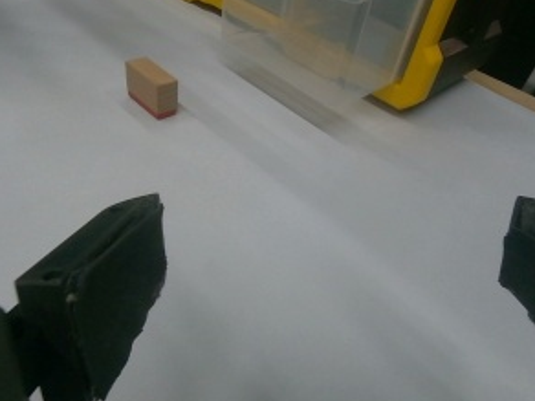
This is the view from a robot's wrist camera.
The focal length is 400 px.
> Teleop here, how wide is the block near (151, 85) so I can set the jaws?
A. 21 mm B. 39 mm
B. 39 mm
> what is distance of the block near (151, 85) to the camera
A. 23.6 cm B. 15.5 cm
A. 23.6 cm
